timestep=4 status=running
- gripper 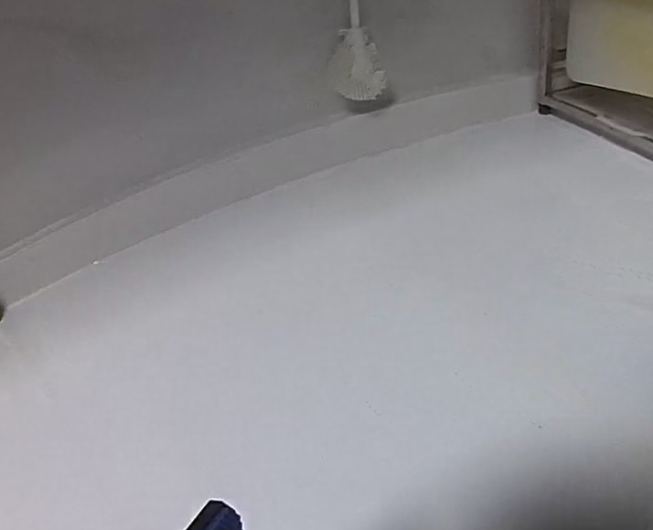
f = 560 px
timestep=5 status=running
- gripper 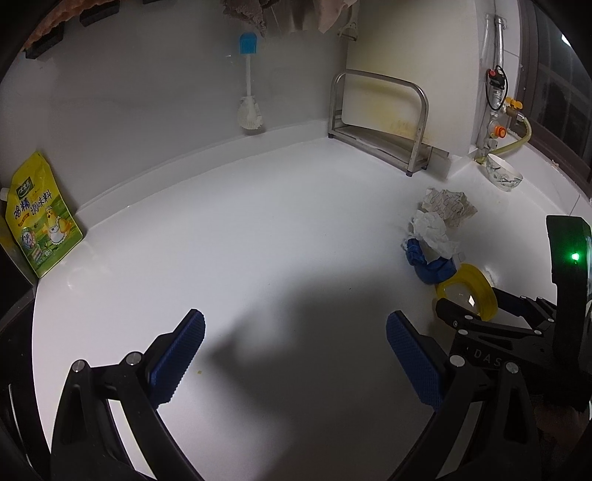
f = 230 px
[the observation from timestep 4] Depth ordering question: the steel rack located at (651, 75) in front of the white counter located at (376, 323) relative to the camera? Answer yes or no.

no

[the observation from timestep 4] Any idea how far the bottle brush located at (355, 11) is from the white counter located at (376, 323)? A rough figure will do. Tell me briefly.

Estimated: 262mm.

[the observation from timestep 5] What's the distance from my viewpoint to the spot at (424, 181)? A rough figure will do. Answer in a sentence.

The camera is 355mm from the spot at (424, 181).

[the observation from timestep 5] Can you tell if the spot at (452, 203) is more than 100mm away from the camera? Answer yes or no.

yes

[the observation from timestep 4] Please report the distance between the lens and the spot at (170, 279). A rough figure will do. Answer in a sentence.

That's 386mm.

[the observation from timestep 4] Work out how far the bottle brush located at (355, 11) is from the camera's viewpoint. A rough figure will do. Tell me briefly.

Roughly 421mm from the viewpoint.

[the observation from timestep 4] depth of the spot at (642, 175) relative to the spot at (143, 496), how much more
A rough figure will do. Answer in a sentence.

The spot at (642, 175) is farther by 163mm.

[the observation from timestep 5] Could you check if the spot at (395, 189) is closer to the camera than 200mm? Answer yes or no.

no

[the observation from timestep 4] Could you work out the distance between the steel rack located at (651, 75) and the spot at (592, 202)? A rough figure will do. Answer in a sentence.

I get 137mm.

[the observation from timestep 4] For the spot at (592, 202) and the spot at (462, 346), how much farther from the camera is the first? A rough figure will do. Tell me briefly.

Looks like 95mm.

